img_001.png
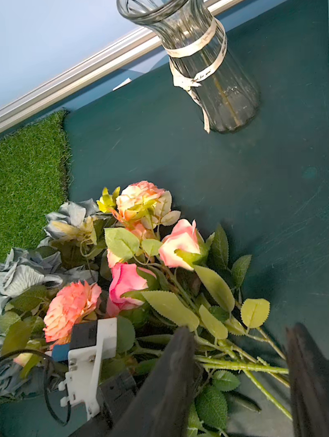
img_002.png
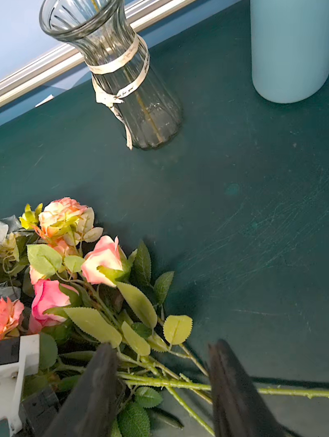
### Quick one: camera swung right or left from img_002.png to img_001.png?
left

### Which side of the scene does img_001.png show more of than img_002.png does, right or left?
left

